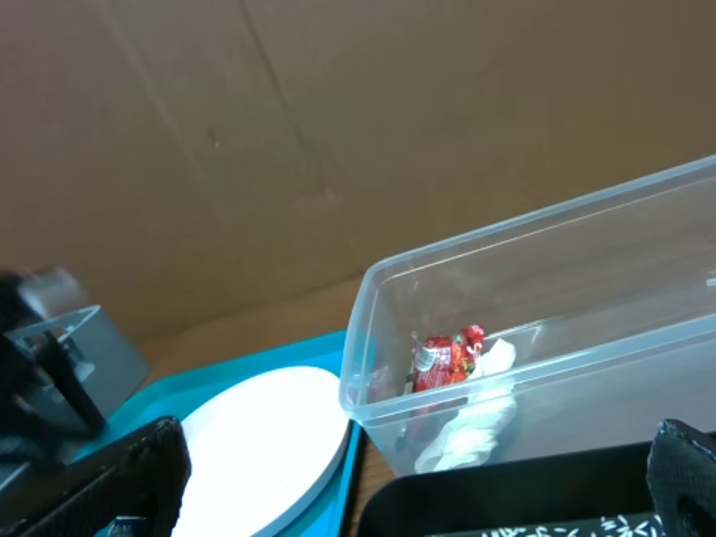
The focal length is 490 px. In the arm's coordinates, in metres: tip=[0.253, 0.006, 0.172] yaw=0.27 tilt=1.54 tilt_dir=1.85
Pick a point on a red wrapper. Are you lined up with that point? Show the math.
Red wrapper: at (445, 355)
Where the gripper would land, going straight down: below the picture
Offset right in the picture ~ -0.034 m
Offset up in the picture ~ 0.251 m
Picture right, in the arm's axes = (cos(yaw), sin(yaw)) = (cos(0.27), sin(0.27)) = (0.964, 0.267)
Picture up, in the arm's axes = (-sin(yaw), cos(yaw)) = (-0.267, 0.964)
Move = offset right * picture right + offset up * picture up = -0.034 * (0.964, 0.267) + 0.251 * (-0.267, 0.964) = (-0.100, 0.233) m
Target = tip + move = (0.253, 0.006) + (-0.100, 0.233) = (0.153, 0.239) m
Length of the move = sqrt((-0.100)**2 + 0.233**2) = 0.254 m
Lined up (within 0.02 m)? 0.254 >= 0.02, so no
